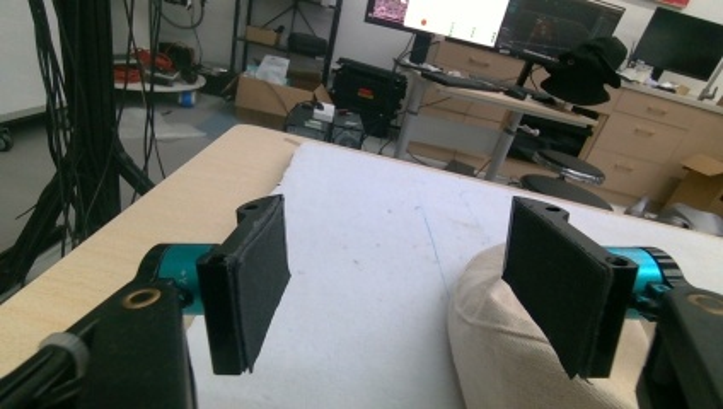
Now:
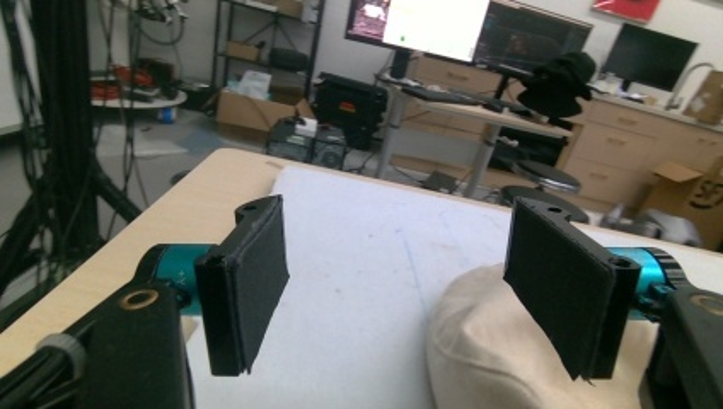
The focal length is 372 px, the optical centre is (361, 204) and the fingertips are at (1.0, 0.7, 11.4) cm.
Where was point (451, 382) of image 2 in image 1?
[475, 350]
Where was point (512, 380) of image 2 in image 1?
[545, 345]
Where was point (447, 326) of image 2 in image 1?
[471, 295]
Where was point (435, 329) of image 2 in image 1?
[458, 301]
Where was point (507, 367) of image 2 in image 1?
[539, 332]
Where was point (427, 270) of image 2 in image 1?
[447, 246]
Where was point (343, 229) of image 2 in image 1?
[362, 203]
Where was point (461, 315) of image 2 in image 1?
[487, 284]
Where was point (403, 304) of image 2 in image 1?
[423, 277]
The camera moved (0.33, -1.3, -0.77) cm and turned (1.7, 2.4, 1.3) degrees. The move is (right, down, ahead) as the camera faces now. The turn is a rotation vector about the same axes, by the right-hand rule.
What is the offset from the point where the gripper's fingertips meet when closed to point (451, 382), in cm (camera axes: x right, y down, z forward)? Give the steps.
Same point in image 1: (475, 350)
Lens distortion: small
Corrected for the turn = (475, 350) rotated by (-1.7, -2.4, -1.3) degrees = (463, 359)
Parallax in y = 359 − 382 = -23 px
Pixels from centre = 359 − 204 = 155 px
Depth = (focal length × move down − pixels from centre × move ahead) / parallax = (372 × (-1.3) − 155 × (-0.77)) / (-23) = (-483.6 − (-119.35)) / (-23) = -364.25 / (-23) = 15.8 cm
Right of the camera = (x − centre x) × depth / focal length = (451 − 361) × 15.8 / 372 = 3.8 cm
Down from the camera = (y − centre y) × depth / focal length = (382 − 204) × 15.8 / 372 = 7.6 cm
From the fingertips = (right, down, depth) − fingertips = (3.8, 7.6, 15.8) − (1.0, 0.7, 11.4) = (2.8, 6.9, 4.4) cm
Between the fingers? no
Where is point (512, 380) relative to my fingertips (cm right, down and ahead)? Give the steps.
Same point in image 1: (545, 345)
Lens distortion: small
Corrected for the turn = (545, 345) rotated by (-1.7, -2.4, -1.3) degrees = (531, 351)
Parallax in y = 351 − 380 = -29 px
Pixels from centre = 351 − 204 = 147 px
Depth = (focal length × move down − pixels from centre × move ahead) / parallax = (372 × (-1.3) − 147 × (-0.77)) / (-29) = (-483.6 − (-113.19)) / (-29) = -370.41 / (-29) = 12.8 cm
Right of the camera = (x − centre x) × depth / focal length = (512 − 361) × 12.8 / 372 = 5.2 cm
Down from the camera = (y − centre y) × depth / focal length = (380 − 204) × 12.8 / 372 = 6.1 cm
From the fingertips = (right, down, depth) − fingertips = (5.2, 6.1, 12.8) − (1.0, 0.7, 11.4) = (4.2, 5.4, 1.4) cm
Between the fingers? no
